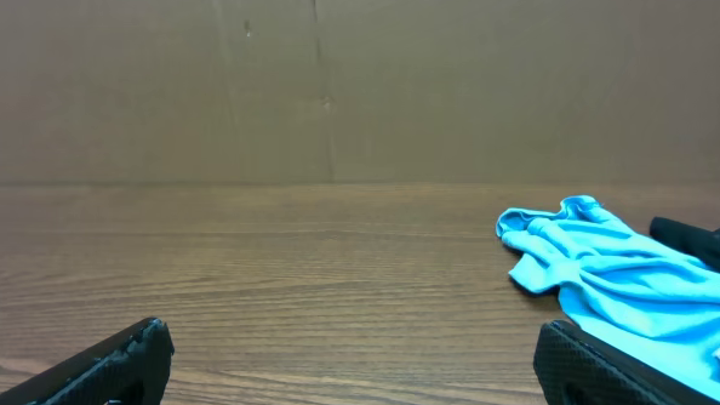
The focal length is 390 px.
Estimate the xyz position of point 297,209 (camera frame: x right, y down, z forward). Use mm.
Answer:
(-90, 9, 569)

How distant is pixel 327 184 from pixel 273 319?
12.04 inches

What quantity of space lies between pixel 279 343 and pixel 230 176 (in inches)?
15.37

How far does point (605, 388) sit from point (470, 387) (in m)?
0.247

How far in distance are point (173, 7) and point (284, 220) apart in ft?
1.125

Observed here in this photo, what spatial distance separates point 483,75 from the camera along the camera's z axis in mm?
553

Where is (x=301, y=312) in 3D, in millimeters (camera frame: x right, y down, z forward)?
(-56, 104, 375)

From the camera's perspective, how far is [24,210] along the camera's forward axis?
61.3 cm

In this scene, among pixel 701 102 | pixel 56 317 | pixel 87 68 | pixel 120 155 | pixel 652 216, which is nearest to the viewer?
pixel 56 317

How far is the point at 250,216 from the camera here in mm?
557

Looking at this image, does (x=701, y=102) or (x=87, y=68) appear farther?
(x=87, y=68)

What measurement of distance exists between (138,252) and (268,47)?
1.082 feet

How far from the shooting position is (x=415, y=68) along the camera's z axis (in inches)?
21.91

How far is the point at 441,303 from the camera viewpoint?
14.81 inches

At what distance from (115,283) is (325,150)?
338 millimetres

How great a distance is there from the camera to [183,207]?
59.3 centimetres

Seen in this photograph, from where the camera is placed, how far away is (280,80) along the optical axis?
1.904 feet

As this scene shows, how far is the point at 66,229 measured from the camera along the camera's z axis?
1.795 feet

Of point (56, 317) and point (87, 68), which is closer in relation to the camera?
point (56, 317)

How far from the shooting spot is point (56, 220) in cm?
57.6

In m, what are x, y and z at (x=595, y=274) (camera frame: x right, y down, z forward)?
(0.223, 0.068, 0.375)

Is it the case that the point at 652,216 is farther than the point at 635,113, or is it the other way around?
the point at 635,113

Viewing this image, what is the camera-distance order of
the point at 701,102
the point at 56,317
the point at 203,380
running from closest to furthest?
the point at 203,380, the point at 56,317, the point at 701,102
